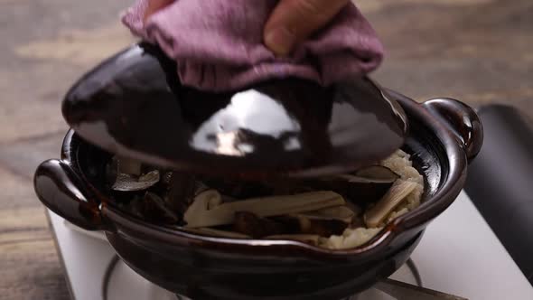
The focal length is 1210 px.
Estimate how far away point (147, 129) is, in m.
0.664
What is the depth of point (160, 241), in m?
0.664
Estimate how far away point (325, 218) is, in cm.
70.6
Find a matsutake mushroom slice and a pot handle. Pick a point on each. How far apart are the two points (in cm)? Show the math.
Matsutake mushroom slice: at (256, 206), depth ≈ 70.2 cm
Pot handle: at (67, 195), depth ≈ 69.2 cm
Gap in the image plane ≈ 10.8 cm
Depth gap = 70.2 − 69.2 = 1.0 cm
Straight-line distance = √(gap in the image plane² + depth gap²) = √(10.8² + 1.0²) = 10.8 cm
